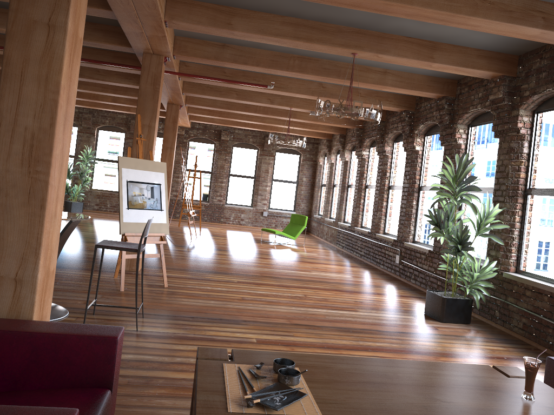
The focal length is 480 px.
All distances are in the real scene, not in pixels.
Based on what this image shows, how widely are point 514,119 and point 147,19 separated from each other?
453cm

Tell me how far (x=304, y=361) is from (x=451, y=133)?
5965mm

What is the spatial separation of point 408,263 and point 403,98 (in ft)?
9.95

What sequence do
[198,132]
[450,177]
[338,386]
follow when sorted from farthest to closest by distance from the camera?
[198,132] → [450,177] → [338,386]

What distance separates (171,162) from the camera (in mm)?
11118

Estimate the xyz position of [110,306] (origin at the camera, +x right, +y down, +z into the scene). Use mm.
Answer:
(-1519, 1105, 4363)

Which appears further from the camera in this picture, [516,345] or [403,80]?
[403,80]

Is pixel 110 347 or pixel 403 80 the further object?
pixel 403 80

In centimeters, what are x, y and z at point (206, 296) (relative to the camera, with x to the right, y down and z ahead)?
(-85, 134, 575)

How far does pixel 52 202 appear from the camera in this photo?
2487 millimetres

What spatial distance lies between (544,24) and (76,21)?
4064mm

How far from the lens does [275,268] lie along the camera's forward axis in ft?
27.6

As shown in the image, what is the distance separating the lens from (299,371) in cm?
208

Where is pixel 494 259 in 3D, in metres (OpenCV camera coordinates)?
(2.76, 0.94, 6.08)

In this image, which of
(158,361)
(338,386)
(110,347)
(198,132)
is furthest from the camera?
(198,132)

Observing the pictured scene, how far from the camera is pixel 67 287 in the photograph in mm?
5455

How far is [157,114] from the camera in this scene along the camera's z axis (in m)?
6.78

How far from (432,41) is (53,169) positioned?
4838mm

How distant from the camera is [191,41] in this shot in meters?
6.84

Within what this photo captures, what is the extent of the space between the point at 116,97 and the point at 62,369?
1105 cm

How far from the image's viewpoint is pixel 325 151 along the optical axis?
1492 centimetres

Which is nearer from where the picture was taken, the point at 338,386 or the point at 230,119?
the point at 338,386

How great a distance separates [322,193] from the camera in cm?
1597
